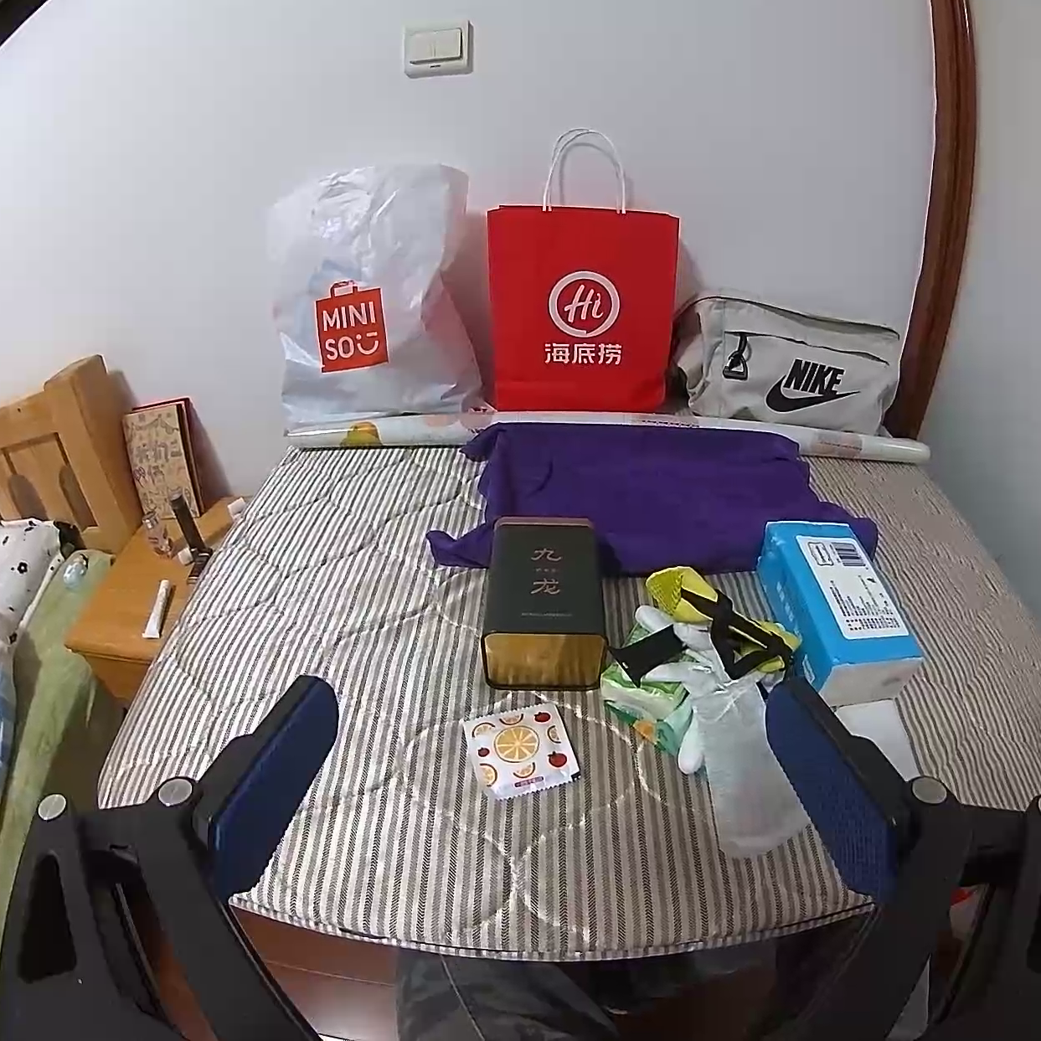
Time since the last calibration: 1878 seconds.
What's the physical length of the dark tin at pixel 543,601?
~129 millimeters
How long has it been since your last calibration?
It has been 1878 seconds since my last calibration.
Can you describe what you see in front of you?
I see a dark tin, a small fruit-patterned packet, a blue box, a white glove and a purple cloth in front of some shopping bags and a NIKE bag by a wall.
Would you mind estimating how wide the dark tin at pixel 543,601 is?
~77 millimeters
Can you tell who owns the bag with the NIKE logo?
No, I can't tell.
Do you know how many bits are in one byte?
Eight bits.
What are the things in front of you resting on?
A striped, quilted mattress-like surface.
